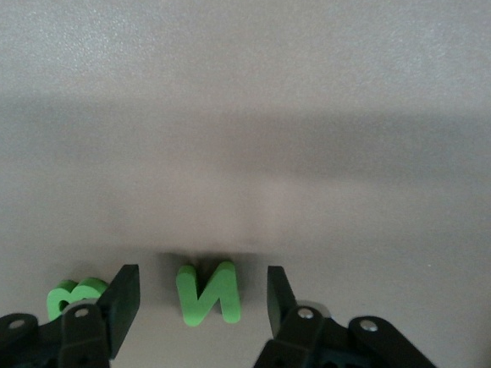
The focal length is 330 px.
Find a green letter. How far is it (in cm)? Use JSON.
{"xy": [221, 287], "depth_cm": 16.3}
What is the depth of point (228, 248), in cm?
16.7
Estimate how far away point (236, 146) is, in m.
0.154
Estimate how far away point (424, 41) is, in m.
0.139
